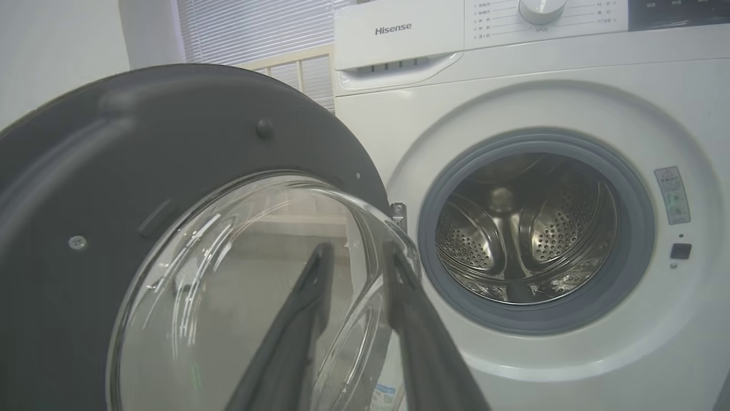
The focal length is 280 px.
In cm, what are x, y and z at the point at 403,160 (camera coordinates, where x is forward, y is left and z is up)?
(43.8, -6.3, 6.3)

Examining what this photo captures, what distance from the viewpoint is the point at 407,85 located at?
1.314 feet

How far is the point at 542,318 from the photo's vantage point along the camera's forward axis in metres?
0.454

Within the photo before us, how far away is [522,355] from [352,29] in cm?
59.4

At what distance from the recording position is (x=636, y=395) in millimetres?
405

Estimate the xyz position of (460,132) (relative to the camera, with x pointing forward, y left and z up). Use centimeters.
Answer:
(40.9, -14.2, 10.0)

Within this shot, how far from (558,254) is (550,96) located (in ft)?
1.707

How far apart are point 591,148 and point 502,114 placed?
124 millimetres

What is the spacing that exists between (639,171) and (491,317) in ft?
1.004

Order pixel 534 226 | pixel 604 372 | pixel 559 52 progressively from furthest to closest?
pixel 534 226
pixel 604 372
pixel 559 52

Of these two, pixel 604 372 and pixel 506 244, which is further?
pixel 506 244

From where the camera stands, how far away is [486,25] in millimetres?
352

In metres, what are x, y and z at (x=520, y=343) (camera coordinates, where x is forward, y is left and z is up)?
(0.468, -0.266, -0.243)

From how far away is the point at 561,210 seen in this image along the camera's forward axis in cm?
69.6

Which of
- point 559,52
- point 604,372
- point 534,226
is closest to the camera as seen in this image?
point 559,52

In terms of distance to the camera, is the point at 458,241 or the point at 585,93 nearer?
the point at 585,93

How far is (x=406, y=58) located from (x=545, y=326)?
1.545 ft

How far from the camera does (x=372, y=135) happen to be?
1.428 ft

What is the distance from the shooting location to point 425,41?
377 millimetres

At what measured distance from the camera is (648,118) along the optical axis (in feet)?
1.099

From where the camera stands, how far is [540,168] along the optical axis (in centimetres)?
65.2

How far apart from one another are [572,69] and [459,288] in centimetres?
37.8

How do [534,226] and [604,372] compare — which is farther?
[534,226]
